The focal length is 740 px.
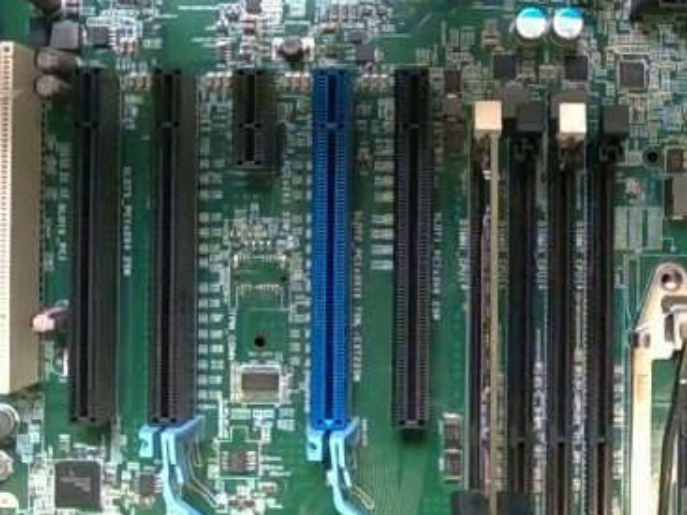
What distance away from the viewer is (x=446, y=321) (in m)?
0.19

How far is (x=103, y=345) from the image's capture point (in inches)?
7.78

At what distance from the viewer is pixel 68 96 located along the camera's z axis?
0.20 m

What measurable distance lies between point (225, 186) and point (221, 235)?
0.042 ft

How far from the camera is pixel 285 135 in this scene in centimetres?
19.6

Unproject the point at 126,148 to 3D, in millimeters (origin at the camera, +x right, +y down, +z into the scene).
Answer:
(-56, -29, 201)

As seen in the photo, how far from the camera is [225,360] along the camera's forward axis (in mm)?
199

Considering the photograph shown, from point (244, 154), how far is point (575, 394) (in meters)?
0.10

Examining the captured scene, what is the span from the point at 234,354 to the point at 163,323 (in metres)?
0.02

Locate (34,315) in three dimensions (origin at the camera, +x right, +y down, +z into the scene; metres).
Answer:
(-0.078, 0.015, 0.199)

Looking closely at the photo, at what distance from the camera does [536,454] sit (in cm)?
18.8

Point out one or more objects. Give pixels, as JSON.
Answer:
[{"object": "ram", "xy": [491, 302]}]

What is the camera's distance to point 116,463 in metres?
0.20

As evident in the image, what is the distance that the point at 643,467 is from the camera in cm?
18.6

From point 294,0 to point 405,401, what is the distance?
109mm
